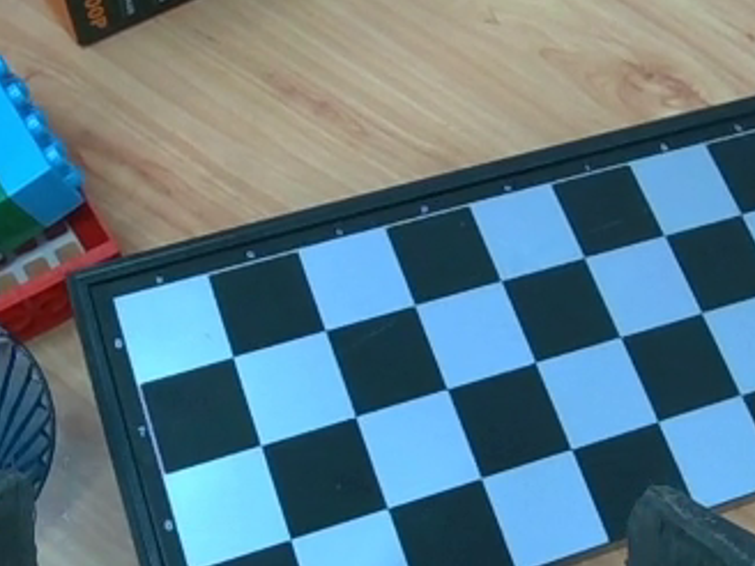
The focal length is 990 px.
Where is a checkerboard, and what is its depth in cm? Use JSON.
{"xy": [417, 369], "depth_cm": 36.7}
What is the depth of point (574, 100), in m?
0.461
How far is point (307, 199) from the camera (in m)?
0.432
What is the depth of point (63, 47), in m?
0.450
